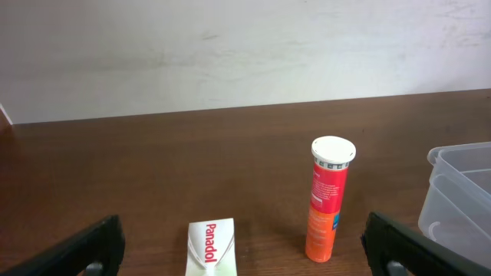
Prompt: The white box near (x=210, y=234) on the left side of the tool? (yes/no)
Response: yes

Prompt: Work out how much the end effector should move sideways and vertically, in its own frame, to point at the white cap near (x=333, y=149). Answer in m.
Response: 0.071 to the right, 0.024 down

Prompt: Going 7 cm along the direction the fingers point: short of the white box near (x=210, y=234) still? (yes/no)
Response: yes

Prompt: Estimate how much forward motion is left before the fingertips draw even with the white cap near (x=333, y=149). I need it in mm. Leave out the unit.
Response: 105

